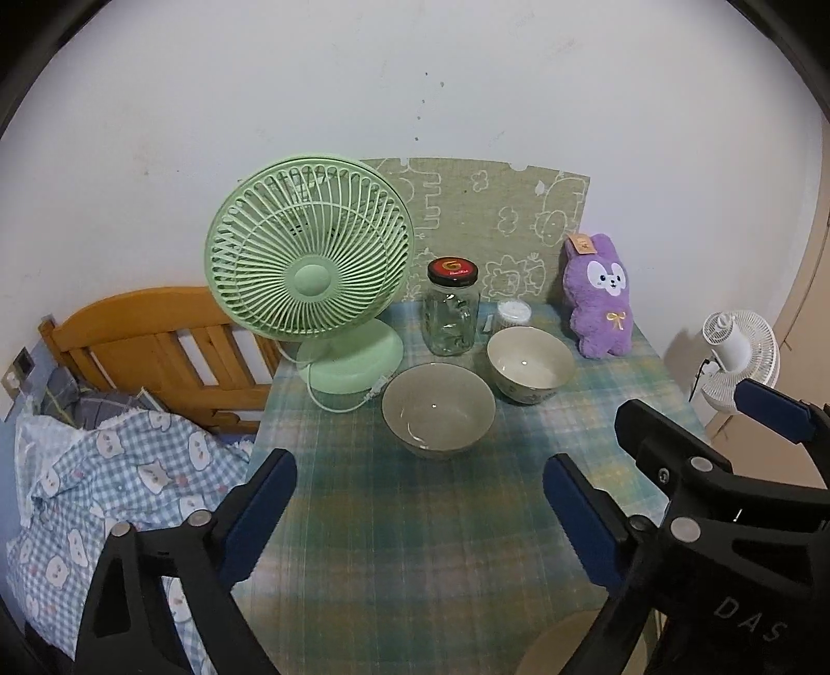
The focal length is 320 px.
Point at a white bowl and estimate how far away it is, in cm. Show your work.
Location: (439, 408)
Edges: (404, 370), (473, 444)
Size in the image = √((473 − 404)² + (444 − 370)²) = 101 px
Physical size ≈ 12.0 cm
Depth = focal length × physical size ÷ size in the image = 320 × 12.0 ÷ 101 = 38.0 cm
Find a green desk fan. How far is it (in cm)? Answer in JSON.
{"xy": [309, 247], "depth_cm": 25.4}
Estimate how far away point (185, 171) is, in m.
0.36
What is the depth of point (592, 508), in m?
0.07
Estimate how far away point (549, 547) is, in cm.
28.6
